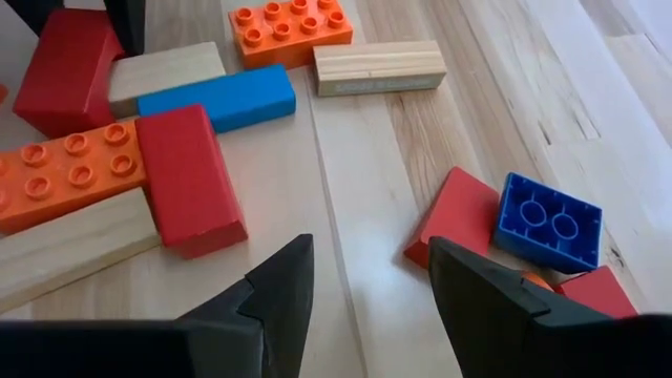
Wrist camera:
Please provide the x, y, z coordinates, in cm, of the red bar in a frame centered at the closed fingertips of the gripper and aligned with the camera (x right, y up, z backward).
-7.2, 1.9, -2.9

